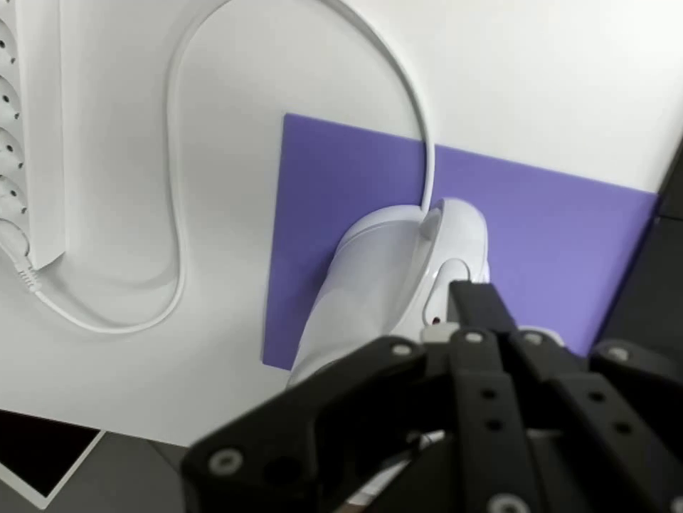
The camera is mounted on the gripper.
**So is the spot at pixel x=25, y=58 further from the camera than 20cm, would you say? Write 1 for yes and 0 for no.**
1

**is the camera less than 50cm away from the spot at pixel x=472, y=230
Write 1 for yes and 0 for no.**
1

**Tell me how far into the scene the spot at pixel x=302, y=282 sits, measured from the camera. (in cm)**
It's 48.2cm away.

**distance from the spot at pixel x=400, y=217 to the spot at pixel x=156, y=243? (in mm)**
My estimate is 236mm.

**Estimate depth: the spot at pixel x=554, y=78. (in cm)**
I'd estimate 35.6cm.

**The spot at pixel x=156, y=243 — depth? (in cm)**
It's roughly 49.7cm from the lens.

